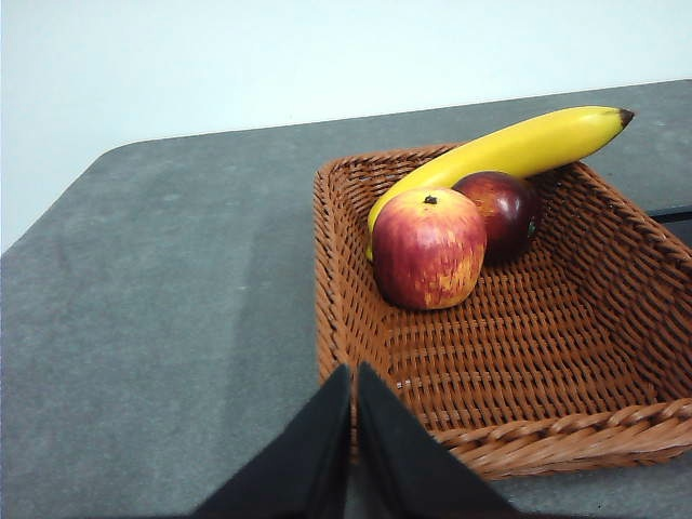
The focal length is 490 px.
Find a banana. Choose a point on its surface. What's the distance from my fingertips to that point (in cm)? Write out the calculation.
Where the fingertips would meet: at (358, 378), depth ≈ 12.3 cm
Banana: at (508, 151), depth ≈ 35.1 cm
Ahead = object depth − fingertip depth = 35.1 − 12.3 = 22.8 cm
Right of the fingertips ≈ 10.9 cm
Down from the fingertips ≈ -10.7 cm
Distance = √(ahead² + right² + down²) = √(22.8² + 10.9² + (-10.7)²) = 27.4 cm
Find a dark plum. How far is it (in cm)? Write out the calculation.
Position in the image: (503, 211)
Edge pixels: (485, 172), (521, 245)
Size in the image = √((521 − 485)² + (245 − 172)²) = 81 px
Actual size ≈ 5.5 cm
Distance = focal length × actual size / size in the image = 490 × 5.5 / 81 = 33.3 cm
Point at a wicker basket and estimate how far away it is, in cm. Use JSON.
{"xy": [357, 325], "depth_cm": 24.8}
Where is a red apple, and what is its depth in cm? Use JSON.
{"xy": [429, 247], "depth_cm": 27.4}
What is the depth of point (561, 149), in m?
0.337
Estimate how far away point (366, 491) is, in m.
0.223
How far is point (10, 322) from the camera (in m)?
0.353
